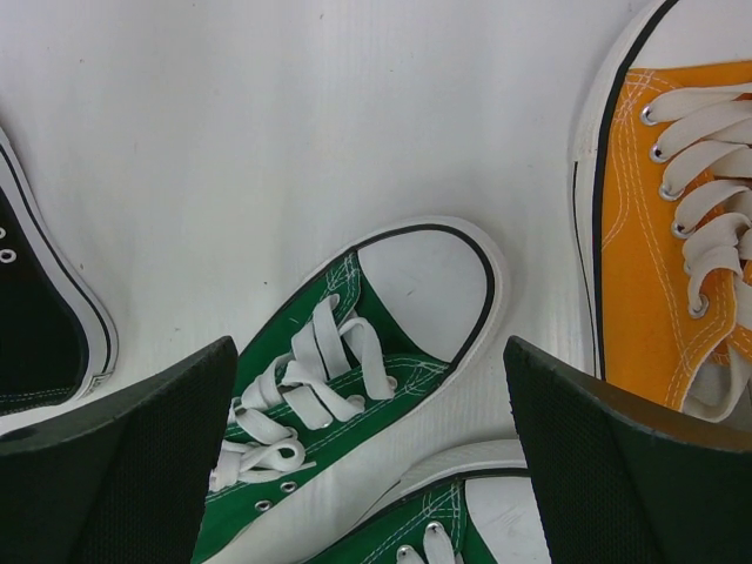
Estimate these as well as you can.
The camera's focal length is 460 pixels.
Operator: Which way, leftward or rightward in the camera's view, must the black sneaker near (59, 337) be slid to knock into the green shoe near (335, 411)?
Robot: rightward
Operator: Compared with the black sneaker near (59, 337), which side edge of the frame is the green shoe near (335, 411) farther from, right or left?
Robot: left
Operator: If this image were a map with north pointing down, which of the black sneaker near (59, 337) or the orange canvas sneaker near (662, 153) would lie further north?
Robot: the black sneaker
